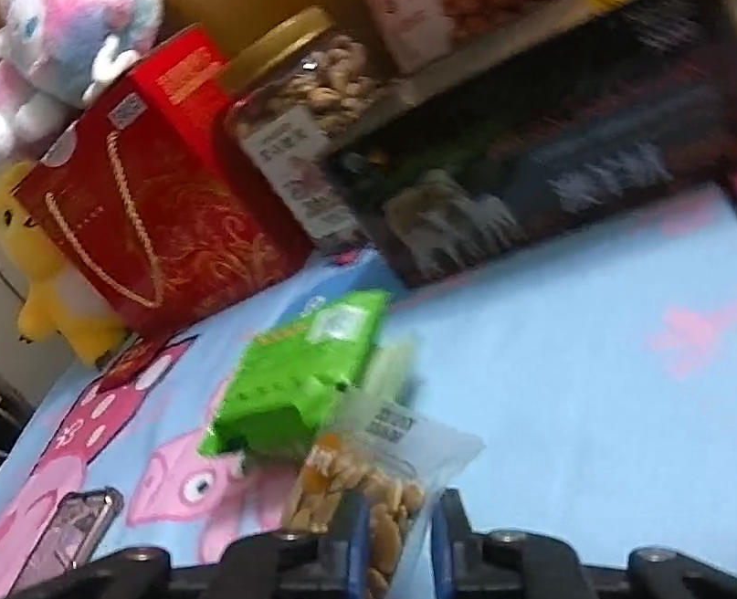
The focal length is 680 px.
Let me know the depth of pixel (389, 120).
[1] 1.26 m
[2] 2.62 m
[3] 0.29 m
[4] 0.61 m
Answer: 3
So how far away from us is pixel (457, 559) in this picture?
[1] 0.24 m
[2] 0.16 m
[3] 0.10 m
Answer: 3
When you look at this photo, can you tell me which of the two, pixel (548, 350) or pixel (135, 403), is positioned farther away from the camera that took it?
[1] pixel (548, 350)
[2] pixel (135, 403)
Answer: 2
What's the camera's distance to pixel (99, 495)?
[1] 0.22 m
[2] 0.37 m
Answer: 2
